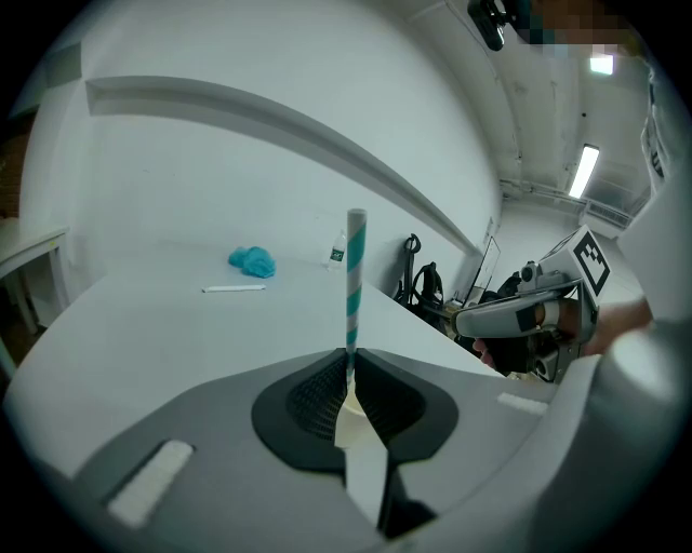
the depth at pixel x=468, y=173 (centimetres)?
approx. 152.0 cm
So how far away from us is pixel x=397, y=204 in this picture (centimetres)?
approx. 126.0 cm
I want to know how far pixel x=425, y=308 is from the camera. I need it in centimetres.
approx. 116.2 cm
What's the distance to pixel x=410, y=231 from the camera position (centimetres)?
approx. 147.0 cm
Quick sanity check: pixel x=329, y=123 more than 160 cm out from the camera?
no
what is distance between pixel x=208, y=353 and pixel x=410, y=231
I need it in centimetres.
approx. 160.5 cm
